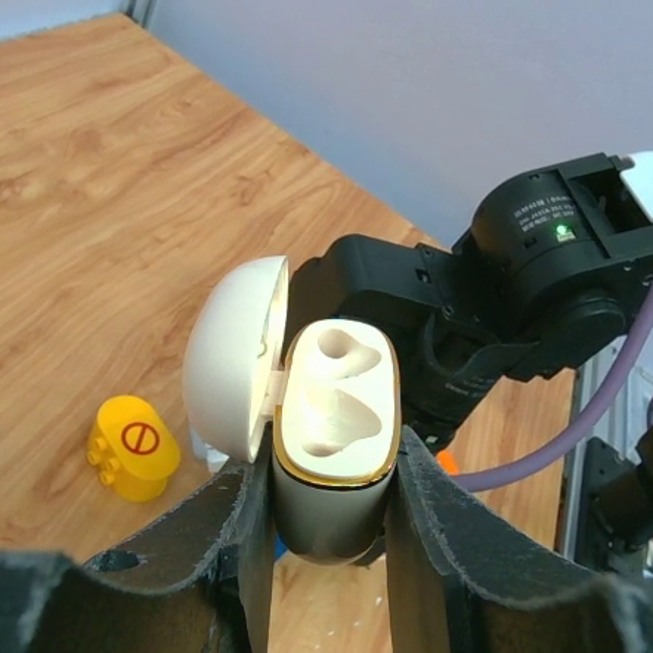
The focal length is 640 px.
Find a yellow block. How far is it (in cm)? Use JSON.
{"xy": [132, 446], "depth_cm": 39.5}
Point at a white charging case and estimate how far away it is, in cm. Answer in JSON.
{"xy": [327, 392], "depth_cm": 11.8}
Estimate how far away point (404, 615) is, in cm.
10.0
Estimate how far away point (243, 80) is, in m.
0.831
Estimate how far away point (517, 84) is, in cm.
72.2
